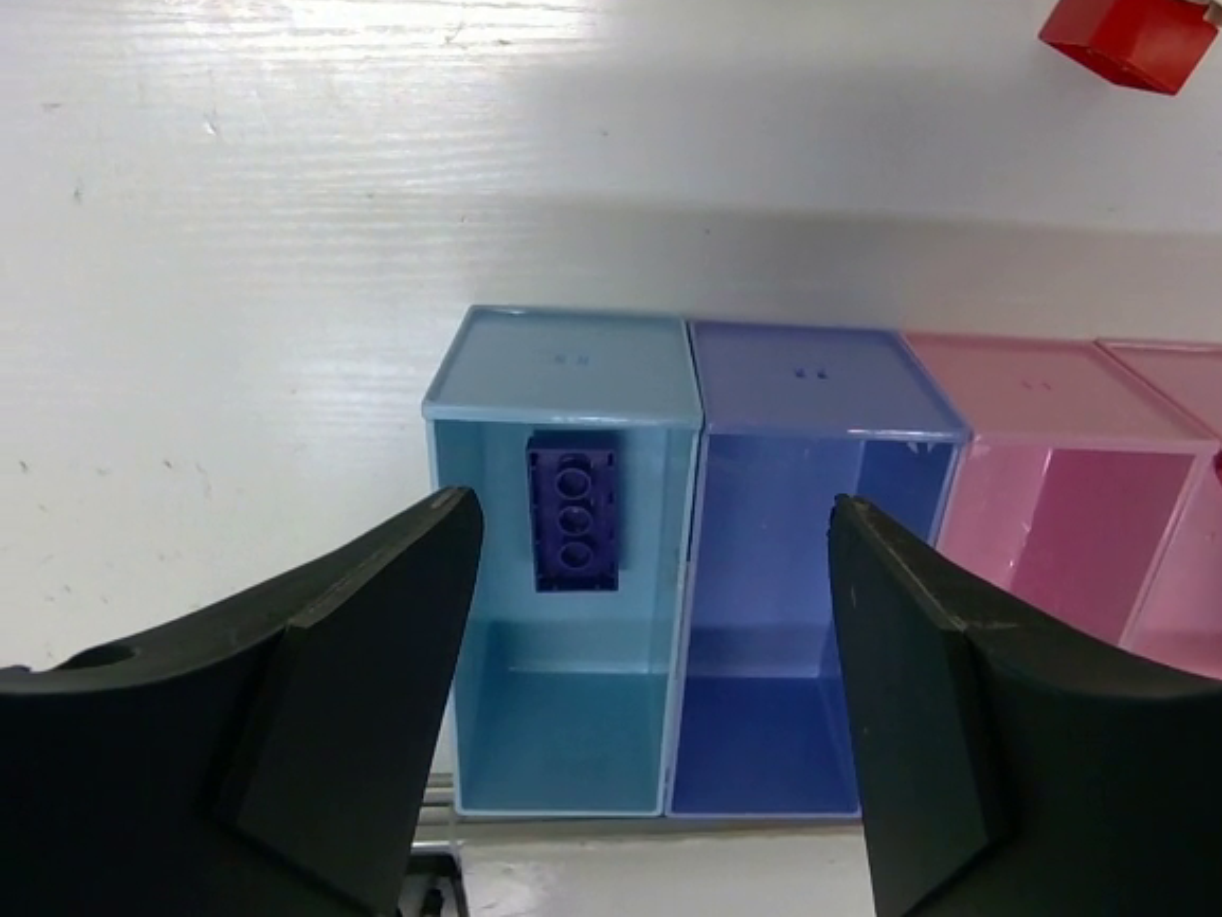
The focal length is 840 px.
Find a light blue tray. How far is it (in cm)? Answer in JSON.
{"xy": [558, 727], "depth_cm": 32.8}
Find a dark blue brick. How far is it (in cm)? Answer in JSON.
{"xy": [577, 511], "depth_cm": 30.7}
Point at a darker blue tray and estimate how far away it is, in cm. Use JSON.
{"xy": [816, 708], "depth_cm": 34.8}
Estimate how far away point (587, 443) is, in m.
0.296
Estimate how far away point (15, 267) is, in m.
0.268
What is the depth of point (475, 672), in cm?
32.0
